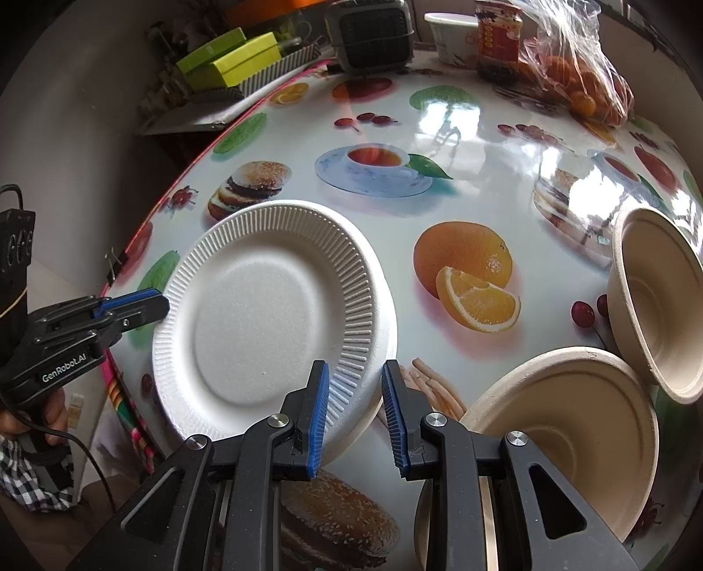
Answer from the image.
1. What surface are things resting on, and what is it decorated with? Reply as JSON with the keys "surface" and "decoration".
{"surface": "table with a glossy printed covering", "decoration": "pictures of food, such as fruit, burgers and cups of tea"}
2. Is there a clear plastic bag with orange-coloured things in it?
Yes, there is.
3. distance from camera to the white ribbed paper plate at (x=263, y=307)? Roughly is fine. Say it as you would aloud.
Sixteen centimetres
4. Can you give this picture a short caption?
Robot grippers over plates and bowls
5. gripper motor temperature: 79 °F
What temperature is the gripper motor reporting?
79 °F
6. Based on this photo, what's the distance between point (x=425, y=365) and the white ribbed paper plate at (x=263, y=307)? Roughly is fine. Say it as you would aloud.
Ten centimetres
